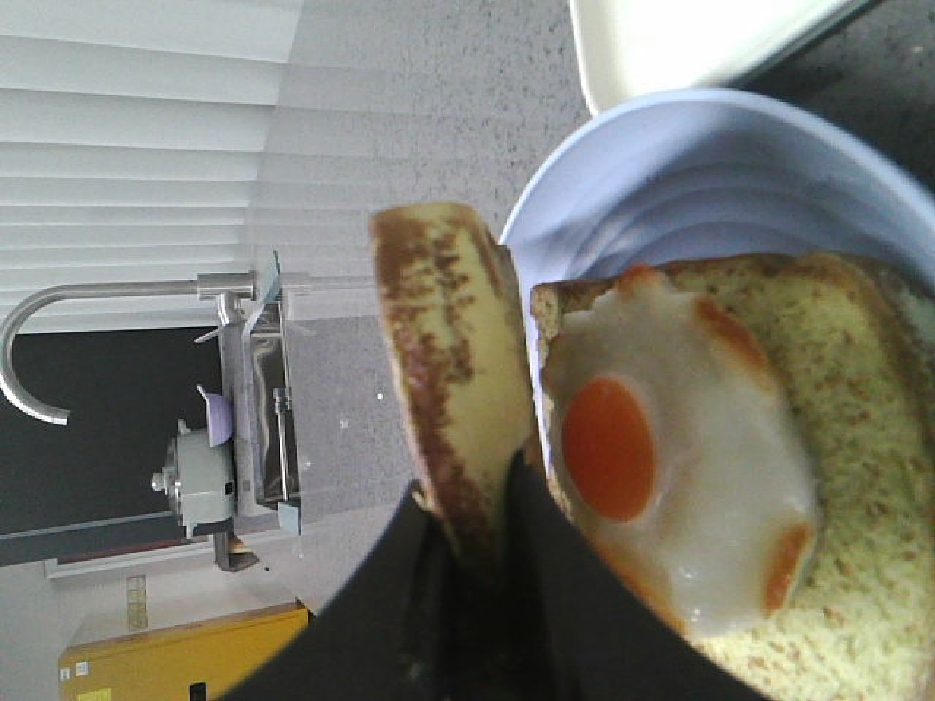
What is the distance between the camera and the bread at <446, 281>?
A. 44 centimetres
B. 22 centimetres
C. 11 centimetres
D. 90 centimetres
C.
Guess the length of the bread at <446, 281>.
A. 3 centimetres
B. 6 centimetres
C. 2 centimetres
B.
